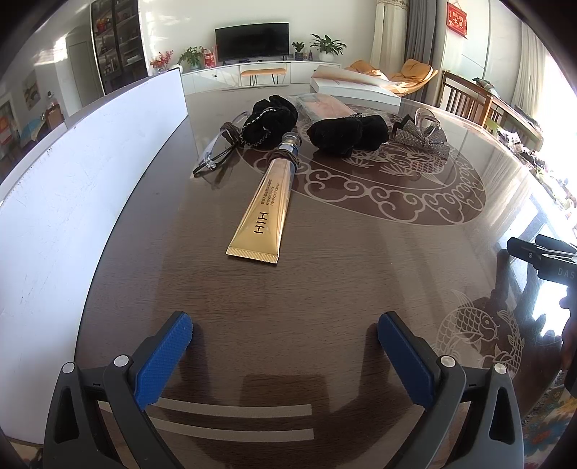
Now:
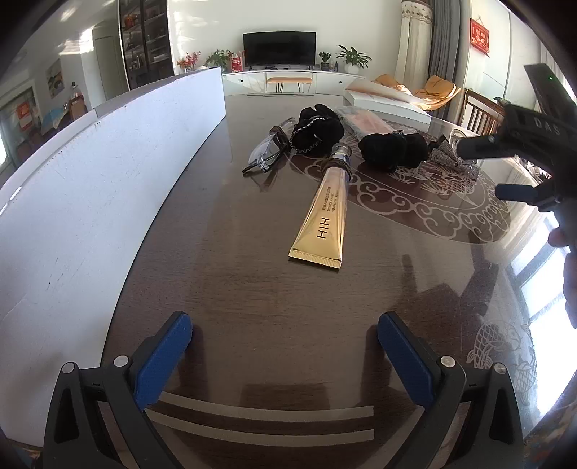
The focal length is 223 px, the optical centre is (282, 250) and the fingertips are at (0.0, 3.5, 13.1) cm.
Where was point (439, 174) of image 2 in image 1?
[403, 155]
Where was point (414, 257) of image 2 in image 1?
[365, 245]
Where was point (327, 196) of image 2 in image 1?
[267, 189]
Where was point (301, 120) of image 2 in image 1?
[252, 114]
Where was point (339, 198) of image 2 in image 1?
[280, 189]
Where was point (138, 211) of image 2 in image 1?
[95, 222]
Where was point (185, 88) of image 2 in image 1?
[138, 96]
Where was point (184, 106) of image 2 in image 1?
[138, 114]
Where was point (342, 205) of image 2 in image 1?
[282, 197]
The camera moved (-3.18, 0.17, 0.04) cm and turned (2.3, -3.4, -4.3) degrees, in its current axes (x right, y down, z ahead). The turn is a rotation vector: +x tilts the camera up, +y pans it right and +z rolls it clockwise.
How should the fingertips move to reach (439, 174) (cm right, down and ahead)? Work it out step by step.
Match in image 1: (403, 155)
Lens distortion: too large to triangulate
Estimated depth ≈ 22.4 cm
Right of the camera ≈ 20.5 cm
Down from the camera ≈ -10.0 cm
Offset = (right, down, depth) − fingertips = (20.5, -10.0, 22.4) − (0.0, 3.5, 13.1) = (20.5, -13.5, 9.3) cm
Would closing now pinch that exact spot? no
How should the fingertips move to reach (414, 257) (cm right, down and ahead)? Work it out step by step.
Match in image 1: (365, 245)
Lens distortion: too large to triangulate
Estimated depth ≈ 14.2 cm
Right of the camera ≈ 9.7 cm
Down from the camera ≈ 0.5 cm
Offset = (right, down, depth) − fingertips = (9.7, 0.5, 14.2) − (0.0, 3.5, 13.1) = (9.7, -3.0, 1.1) cm
Would closing now pinch that exact spot? no
